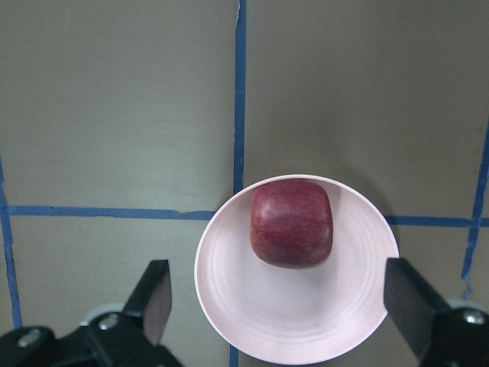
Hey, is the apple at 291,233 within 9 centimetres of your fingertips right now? no
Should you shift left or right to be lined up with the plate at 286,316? right
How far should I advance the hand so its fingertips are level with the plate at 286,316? about 19.3 centimetres
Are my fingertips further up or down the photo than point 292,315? up
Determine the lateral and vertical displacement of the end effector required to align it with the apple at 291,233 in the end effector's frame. 1.7 centimetres to the right; 2.5 centimetres down
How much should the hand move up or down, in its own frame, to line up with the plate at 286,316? 14.6 centimetres down
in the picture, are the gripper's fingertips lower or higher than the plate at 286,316 higher
